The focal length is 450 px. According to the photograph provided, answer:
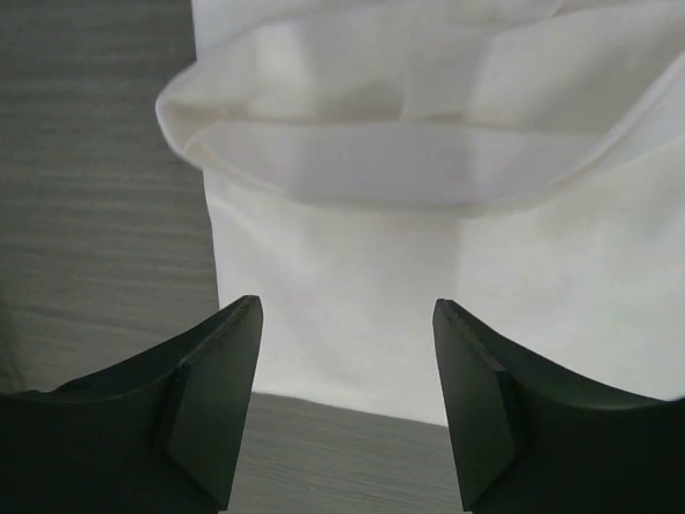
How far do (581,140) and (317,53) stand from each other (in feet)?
0.376

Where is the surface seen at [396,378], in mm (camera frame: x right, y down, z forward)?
(30, 67, 248)

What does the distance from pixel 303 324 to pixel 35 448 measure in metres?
0.202

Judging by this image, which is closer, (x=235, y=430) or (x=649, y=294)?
(x=235, y=430)

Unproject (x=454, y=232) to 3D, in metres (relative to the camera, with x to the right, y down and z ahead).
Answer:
(0.052, -0.011, 0.206)

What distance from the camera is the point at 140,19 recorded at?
210mm

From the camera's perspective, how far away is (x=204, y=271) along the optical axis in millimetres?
257

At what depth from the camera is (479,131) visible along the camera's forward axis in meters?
0.186

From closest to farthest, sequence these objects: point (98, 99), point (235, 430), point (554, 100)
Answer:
point (235, 430) → point (554, 100) → point (98, 99)

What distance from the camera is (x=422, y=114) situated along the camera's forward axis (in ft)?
0.623

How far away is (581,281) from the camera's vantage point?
0.198 m

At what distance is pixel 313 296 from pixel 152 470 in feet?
0.565

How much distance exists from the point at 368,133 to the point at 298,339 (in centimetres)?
12.2

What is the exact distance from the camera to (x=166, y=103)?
213mm

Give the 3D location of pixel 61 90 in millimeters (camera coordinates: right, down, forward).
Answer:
(-147, -87, 238)

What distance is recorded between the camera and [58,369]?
333 millimetres

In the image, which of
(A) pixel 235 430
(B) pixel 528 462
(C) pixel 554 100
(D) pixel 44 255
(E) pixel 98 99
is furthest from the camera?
(D) pixel 44 255

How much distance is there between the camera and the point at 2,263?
11.96 inches

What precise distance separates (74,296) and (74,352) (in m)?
0.048

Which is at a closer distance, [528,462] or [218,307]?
[528,462]

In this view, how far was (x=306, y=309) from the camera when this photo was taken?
24.7 centimetres

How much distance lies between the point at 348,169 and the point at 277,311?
0.303 ft
